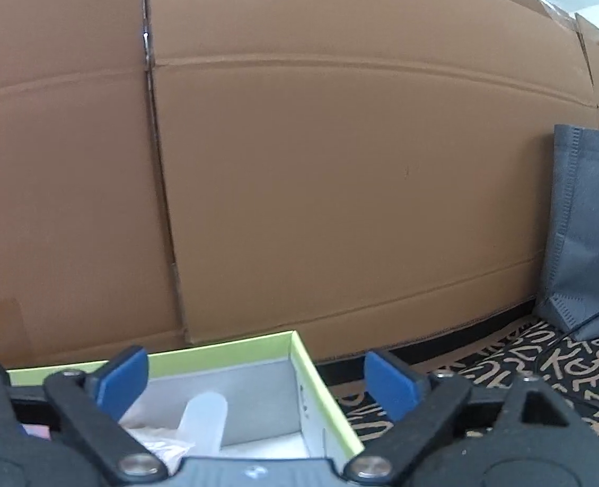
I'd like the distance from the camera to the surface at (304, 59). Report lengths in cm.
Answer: It's about 29 cm away.
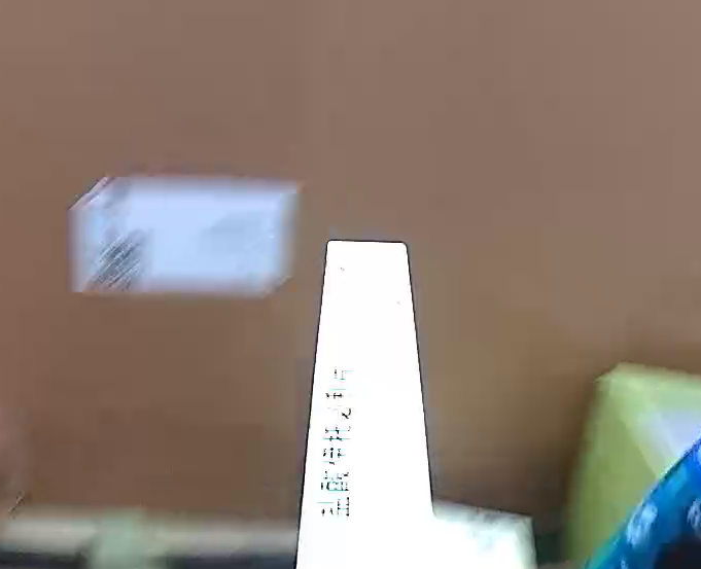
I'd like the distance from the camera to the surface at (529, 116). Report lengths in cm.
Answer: It's about 32 cm away.
